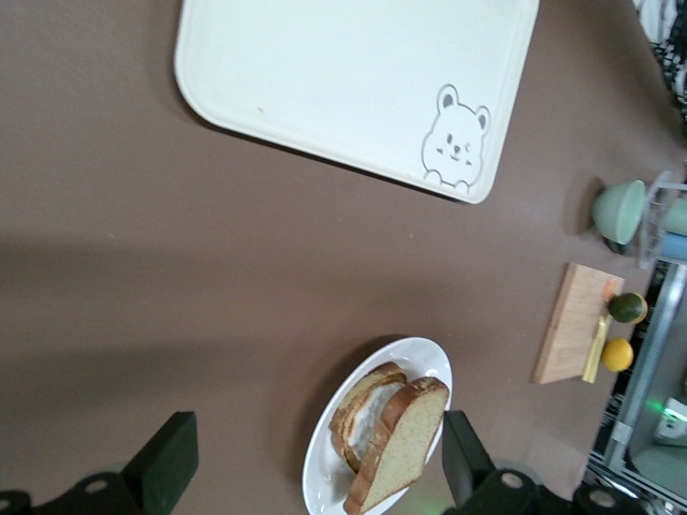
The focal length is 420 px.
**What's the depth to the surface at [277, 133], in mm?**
around 313 mm

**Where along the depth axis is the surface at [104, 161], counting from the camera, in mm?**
around 248 mm

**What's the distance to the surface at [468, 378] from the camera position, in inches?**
around 24 in

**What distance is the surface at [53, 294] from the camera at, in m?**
around 0.25 m

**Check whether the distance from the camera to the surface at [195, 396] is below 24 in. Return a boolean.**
true

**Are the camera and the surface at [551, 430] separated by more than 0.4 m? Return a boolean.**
true

